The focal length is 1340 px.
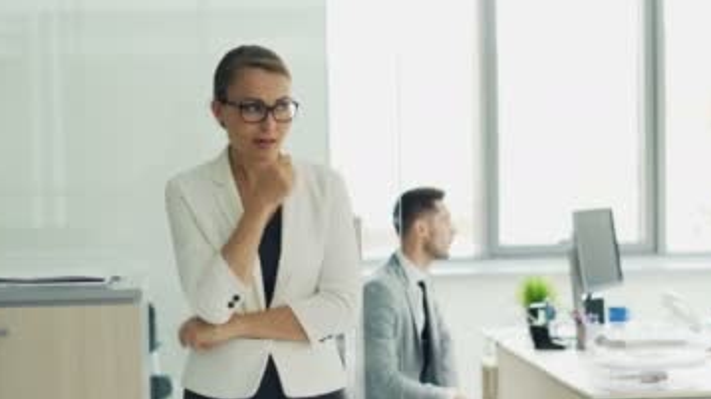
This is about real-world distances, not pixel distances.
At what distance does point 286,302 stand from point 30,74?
131cm

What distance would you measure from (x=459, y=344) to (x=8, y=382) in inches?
137

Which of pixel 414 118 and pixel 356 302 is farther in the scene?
pixel 414 118

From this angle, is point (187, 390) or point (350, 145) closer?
point (187, 390)

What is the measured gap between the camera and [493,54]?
20.3 ft

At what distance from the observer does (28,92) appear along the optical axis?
370 cm

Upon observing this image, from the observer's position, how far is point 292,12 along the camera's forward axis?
3.76m

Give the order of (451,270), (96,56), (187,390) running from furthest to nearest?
(451,270) > (96,56) > (187,390)

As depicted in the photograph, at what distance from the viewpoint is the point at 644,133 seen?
6471 millimetres

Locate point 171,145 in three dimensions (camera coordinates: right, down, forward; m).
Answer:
(-0.51, -0.15, 3.73)

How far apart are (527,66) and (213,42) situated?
117 inches

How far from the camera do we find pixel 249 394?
271cm

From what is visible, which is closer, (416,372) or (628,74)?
(416,372)

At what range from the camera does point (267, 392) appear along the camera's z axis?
8.92 ft

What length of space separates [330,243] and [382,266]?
107cm

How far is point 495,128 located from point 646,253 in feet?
3.04

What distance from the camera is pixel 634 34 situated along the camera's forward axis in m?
6.50

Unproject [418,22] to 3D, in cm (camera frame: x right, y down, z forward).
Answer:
(18, -52, 394)

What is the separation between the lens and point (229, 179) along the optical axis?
2820 millimetres

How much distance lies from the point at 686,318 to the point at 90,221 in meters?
2.68

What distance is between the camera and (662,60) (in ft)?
21.1

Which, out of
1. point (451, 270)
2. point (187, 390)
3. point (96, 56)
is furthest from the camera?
point (451, 270)

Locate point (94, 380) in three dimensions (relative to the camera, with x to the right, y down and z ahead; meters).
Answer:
(-0.57, 0.39, 2.90)
